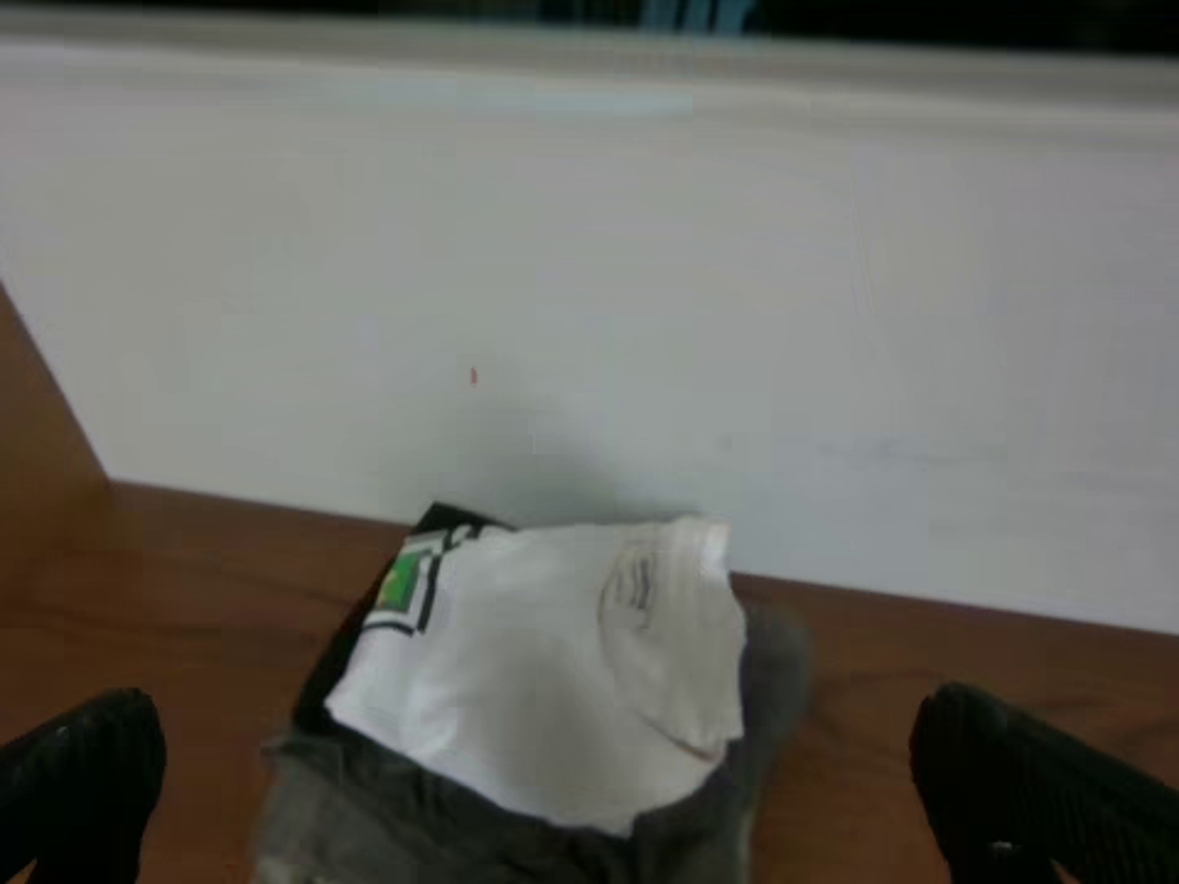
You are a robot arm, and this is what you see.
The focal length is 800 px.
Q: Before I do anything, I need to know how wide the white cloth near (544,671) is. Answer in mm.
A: From the image, the width of the white cloth near (544,671) is estimated at 218mm.
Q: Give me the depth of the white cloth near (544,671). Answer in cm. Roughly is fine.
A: In this image, the depth of the white cloth near (544,671) is roughly 44cm.
